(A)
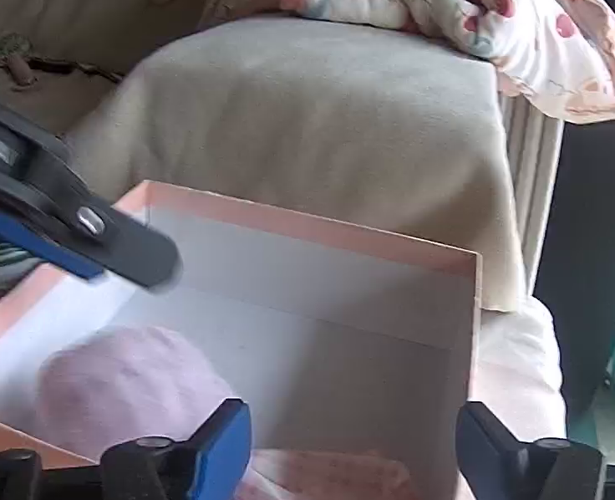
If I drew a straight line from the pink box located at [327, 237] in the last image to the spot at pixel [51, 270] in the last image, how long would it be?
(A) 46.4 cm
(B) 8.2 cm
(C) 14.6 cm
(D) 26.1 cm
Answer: C
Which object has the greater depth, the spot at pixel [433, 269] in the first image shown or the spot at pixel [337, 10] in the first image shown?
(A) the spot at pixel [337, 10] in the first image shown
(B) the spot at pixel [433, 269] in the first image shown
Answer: A
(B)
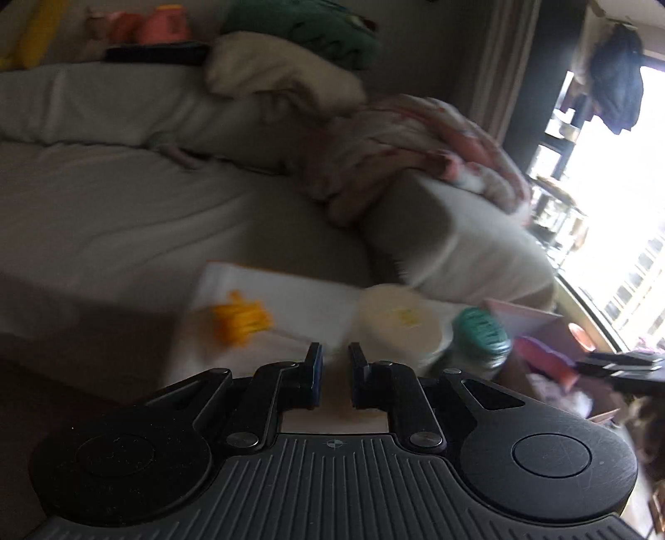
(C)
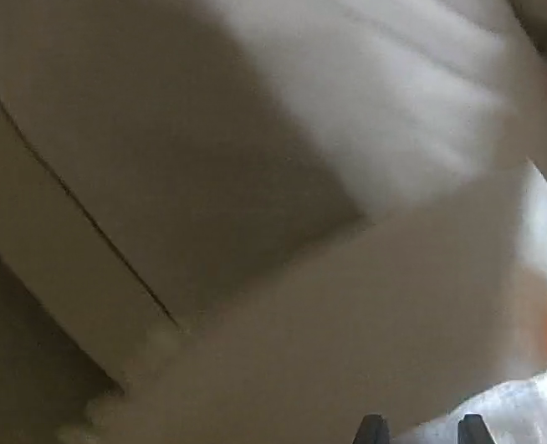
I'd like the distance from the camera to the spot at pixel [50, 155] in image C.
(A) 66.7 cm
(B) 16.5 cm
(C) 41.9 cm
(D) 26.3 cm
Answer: C
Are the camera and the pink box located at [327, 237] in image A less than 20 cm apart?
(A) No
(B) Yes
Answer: A
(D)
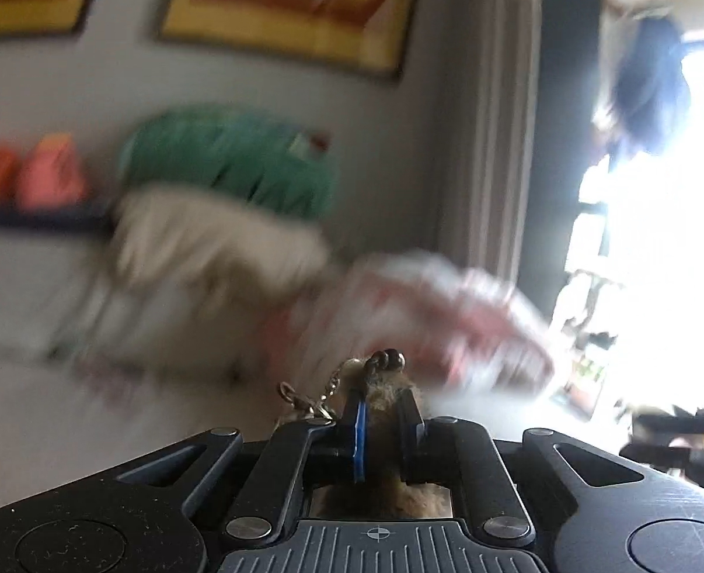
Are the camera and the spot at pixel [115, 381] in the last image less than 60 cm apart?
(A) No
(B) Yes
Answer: A
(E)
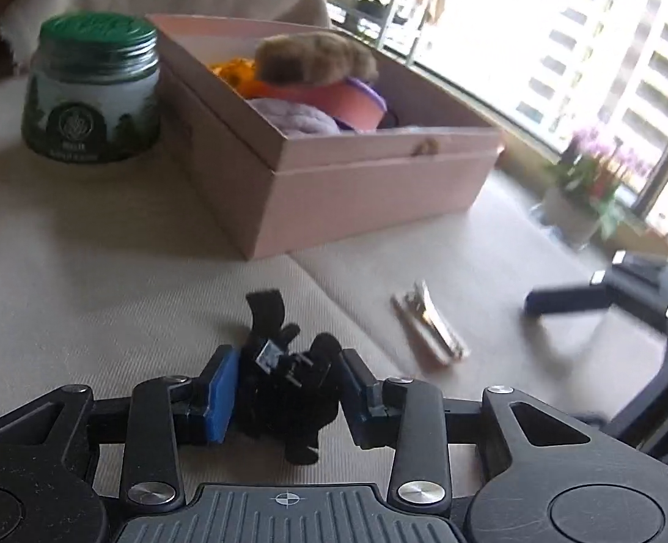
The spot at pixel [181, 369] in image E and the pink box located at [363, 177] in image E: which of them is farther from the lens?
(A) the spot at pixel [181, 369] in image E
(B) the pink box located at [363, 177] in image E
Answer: B
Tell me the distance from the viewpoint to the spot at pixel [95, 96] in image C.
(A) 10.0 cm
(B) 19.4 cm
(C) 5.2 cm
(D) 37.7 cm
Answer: D
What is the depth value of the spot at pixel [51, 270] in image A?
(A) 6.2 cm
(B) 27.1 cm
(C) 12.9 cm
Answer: B
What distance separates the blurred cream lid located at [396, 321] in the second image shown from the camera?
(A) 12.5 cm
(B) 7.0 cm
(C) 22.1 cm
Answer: C
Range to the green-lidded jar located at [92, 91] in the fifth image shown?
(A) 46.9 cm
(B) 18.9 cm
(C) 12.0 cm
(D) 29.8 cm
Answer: B
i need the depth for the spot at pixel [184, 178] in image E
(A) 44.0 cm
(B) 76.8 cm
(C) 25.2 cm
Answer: C
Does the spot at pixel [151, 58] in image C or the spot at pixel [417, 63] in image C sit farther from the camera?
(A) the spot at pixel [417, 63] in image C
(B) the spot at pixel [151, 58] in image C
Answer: A
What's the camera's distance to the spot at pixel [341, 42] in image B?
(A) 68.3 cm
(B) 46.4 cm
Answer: A
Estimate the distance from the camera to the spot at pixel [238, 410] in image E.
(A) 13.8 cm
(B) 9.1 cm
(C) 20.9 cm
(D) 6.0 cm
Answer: A
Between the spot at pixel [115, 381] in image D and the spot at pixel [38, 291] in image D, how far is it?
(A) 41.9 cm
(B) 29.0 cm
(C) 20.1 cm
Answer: B
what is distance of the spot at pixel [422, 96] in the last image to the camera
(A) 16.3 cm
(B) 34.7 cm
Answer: B
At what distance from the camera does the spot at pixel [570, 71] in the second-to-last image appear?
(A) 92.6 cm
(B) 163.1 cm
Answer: A
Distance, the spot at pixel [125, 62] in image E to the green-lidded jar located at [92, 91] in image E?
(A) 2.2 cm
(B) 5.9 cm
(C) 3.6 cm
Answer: A
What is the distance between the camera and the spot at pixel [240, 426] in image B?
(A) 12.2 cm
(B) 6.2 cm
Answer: B
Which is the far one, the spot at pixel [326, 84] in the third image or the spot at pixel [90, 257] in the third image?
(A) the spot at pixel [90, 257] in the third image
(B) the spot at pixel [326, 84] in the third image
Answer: A
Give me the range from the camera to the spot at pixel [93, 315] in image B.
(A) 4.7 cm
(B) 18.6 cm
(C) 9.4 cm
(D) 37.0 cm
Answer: D
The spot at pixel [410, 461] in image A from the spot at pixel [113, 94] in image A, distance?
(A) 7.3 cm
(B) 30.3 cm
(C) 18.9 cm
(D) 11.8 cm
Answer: B
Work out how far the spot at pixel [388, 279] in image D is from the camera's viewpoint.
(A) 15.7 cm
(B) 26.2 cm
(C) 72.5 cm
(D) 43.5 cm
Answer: C
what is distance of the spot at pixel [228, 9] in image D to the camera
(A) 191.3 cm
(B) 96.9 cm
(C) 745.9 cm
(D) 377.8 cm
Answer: B
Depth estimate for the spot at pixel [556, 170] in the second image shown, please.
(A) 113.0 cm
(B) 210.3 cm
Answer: B
